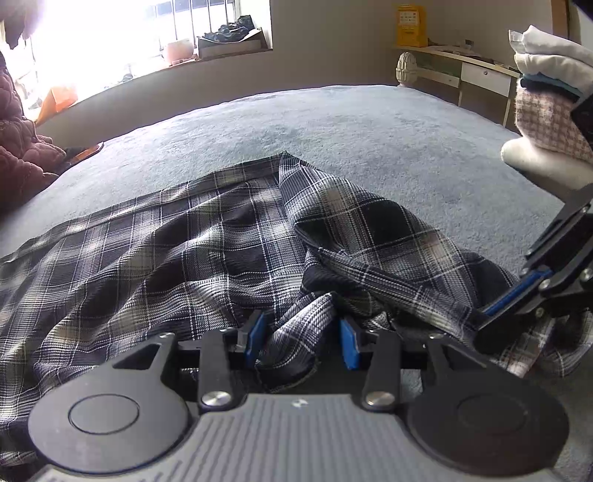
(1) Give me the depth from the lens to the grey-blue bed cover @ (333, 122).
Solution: 41.9 cm
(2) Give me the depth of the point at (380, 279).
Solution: 14.2 cm
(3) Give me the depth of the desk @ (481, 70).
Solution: 75.4 cm
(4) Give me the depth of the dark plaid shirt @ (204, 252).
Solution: 17.8 cm
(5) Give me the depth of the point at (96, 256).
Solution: 20.4 cm
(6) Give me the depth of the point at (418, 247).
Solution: 16.7 cm
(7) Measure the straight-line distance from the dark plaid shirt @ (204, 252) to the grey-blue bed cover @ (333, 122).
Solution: 34.9 cm
